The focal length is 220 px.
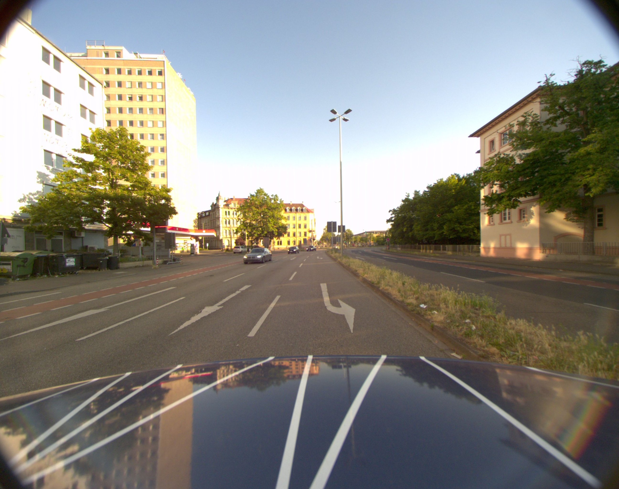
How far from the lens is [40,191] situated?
56.1 feet

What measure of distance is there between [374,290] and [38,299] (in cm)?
1257

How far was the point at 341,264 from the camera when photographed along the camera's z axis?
15892 mm

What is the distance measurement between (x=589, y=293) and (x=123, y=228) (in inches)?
1194

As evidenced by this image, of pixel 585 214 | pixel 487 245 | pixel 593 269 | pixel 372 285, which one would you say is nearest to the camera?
pixel 372 285

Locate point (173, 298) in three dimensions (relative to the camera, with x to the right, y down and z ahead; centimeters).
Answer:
(-475, 177, 749)

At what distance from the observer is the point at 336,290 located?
25.8 feet

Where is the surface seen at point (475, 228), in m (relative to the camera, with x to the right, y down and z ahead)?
(20.21, -2.25, 26.74)

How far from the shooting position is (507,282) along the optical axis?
894cm

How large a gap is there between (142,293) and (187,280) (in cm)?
311

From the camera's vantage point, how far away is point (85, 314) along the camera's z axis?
230 inches

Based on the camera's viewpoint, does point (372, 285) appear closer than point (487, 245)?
Yes

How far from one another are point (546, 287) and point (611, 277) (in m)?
6.25

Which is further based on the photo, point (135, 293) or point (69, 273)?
point (69, 273)

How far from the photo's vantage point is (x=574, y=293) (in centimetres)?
700

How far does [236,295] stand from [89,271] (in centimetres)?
1594

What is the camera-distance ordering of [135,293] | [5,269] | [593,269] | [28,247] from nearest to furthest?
[135,293] → [5,269] → [593,269] → [28,247]

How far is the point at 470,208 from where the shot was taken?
91.1 feet

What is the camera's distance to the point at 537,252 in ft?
54.9

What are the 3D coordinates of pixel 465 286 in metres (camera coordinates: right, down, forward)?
(5.92, 1.49, 8.30)

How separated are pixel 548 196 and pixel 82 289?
1043 inches

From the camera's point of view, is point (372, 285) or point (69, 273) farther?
point (69, 273)

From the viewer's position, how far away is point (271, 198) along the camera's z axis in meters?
57.4
